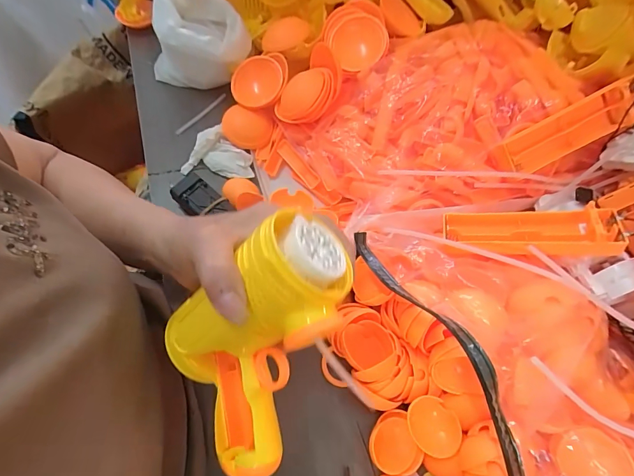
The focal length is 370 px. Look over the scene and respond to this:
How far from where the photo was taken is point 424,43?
380 mm

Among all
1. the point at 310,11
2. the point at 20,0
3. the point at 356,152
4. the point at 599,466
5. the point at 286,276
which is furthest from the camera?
the point at 20,0

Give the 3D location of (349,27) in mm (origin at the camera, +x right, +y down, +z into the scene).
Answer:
(31, -207, 376)

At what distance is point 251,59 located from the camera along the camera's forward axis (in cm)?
38.8

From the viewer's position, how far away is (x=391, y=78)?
346 millimetres

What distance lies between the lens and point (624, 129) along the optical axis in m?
0.31

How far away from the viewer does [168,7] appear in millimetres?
422

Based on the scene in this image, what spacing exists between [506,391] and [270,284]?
17.6cm

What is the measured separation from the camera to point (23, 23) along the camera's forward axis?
1.09 metres

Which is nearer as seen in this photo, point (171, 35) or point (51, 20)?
point (171, 35)

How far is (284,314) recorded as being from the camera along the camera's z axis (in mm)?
185

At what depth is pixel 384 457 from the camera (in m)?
0.26

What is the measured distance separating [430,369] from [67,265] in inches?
9.59

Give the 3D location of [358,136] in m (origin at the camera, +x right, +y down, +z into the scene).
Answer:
(0.039, -0.097, 0.361)

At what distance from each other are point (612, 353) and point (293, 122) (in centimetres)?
33.2

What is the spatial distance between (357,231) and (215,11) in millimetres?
301

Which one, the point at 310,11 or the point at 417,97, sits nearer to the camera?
the point at 417,97

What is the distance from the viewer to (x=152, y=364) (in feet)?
0.77

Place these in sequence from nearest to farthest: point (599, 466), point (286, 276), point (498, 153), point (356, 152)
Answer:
point (286, 276) < point (599, 466) < point (498, 153) < point (356, 152)

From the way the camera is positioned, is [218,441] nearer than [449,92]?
Yes

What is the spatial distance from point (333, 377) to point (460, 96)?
0.26m

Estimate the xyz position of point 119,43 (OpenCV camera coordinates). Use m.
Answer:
(-0.367, -0.360, 0.686)

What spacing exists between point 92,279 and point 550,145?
1.156ft
